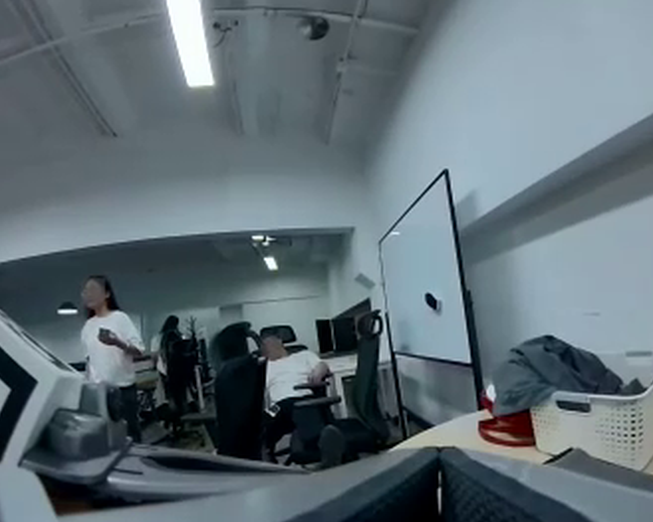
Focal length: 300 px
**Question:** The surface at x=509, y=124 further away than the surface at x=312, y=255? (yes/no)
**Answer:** no

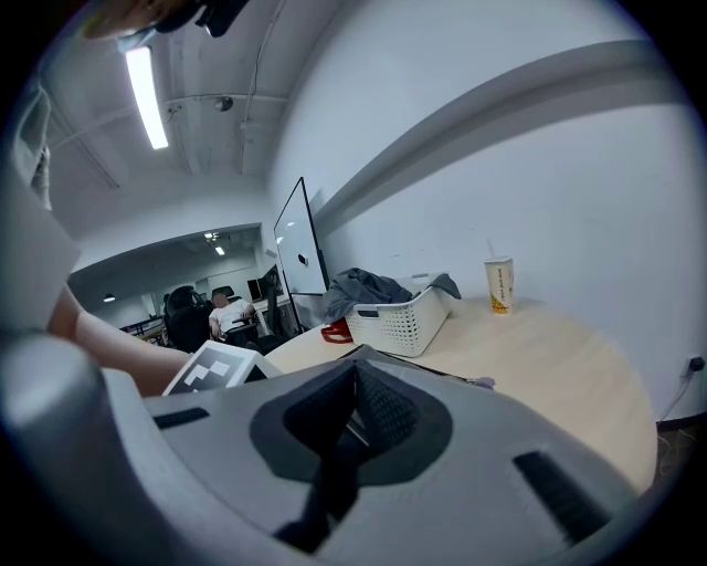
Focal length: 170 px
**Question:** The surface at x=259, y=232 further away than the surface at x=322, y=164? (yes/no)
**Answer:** yes

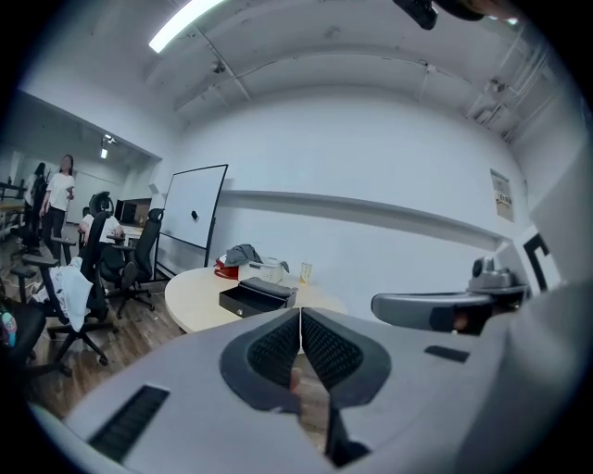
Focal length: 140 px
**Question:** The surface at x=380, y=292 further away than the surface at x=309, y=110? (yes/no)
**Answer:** no

